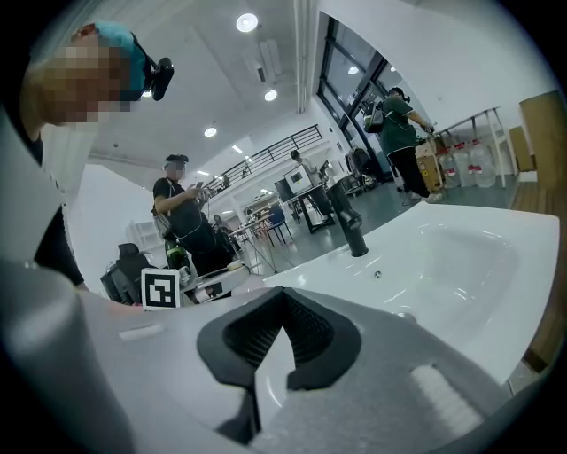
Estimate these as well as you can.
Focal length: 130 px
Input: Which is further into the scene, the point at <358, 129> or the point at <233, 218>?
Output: The point at <233, 218>.
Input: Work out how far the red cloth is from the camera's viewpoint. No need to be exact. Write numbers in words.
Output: Not found.
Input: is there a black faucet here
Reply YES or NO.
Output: YES.
